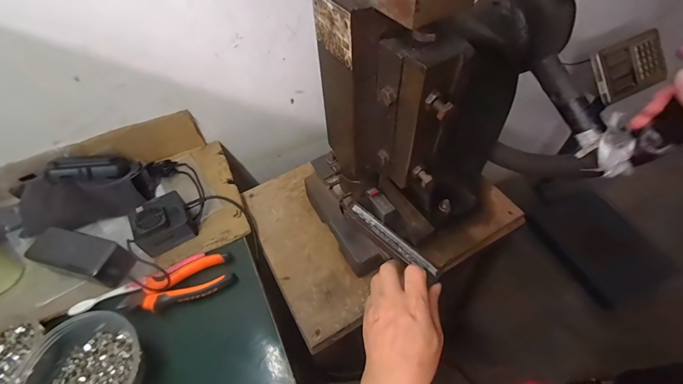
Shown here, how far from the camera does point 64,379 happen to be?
1.266 feet

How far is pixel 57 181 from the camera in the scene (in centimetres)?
49.4

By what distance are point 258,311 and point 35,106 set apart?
0.46 metres

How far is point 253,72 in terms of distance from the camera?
0.58 m

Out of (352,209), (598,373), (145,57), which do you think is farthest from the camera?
(598,373)

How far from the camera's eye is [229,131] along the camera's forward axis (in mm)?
656

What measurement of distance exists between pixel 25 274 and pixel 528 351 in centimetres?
124.2

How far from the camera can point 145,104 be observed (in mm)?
534

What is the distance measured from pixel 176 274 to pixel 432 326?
35.4 centimetres

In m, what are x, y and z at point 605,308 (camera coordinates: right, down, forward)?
(0.868, 0.383, 1.049)

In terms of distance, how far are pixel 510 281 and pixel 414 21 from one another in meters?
1.13

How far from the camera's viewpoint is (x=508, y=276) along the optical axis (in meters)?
1.11

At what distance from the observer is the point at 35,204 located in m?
0.50

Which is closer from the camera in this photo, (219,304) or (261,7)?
(219,304)

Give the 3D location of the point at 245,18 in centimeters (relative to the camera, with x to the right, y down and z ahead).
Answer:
(-15.2, -27.6, 50.5)

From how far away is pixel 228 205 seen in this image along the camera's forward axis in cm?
53.3

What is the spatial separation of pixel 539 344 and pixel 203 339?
1.03 meters

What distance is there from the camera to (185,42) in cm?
49.3

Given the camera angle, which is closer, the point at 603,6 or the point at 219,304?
the point at 219,304

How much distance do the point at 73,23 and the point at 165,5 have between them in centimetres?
11.4

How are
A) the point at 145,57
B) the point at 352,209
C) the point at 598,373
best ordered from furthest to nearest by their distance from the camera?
the point at 598,373 → the point at 145,57 → the point at 352,209

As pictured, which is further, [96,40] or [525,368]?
[525,368]

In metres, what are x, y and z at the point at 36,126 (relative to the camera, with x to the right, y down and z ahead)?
(-0.479, -0.103, 0.500)
